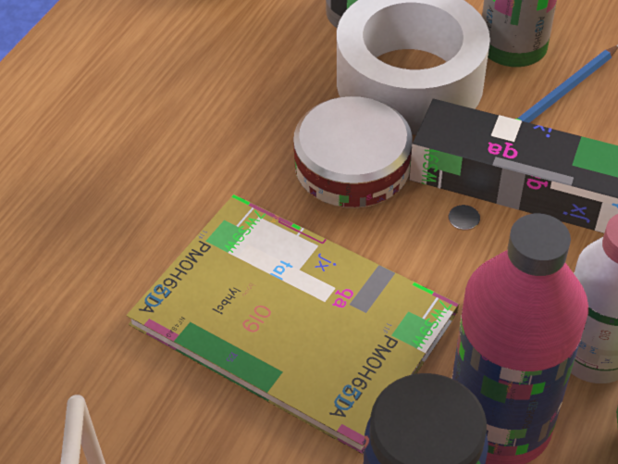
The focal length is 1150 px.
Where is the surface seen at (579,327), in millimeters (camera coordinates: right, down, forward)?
(142, 50, 604)

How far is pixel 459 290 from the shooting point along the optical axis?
2.555ft

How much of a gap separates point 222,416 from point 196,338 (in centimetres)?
5.5

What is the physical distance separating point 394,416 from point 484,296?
0.09 metres

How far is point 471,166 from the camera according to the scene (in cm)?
80.6

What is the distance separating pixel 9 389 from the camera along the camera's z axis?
736 millimetres

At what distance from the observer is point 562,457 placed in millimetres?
699

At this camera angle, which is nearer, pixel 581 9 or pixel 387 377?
pixel 387 377

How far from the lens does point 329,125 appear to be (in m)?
0.83

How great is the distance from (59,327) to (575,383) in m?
0.34

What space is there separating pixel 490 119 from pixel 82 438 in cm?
40.6

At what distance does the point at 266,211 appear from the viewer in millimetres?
810

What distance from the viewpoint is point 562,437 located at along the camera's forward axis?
27.84 inches

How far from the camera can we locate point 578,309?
60.2cm

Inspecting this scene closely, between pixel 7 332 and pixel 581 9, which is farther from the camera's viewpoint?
pixel 581 9

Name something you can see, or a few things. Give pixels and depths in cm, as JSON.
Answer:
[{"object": "bottle", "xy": [617, 296], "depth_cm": 66.4}, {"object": "can", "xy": [352, 152], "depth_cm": 81.2}, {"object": "box", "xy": [552, 171], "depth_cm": 79.1}]

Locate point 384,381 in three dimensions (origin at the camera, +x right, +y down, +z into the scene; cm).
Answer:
(4.7, 9.3, 72.2)
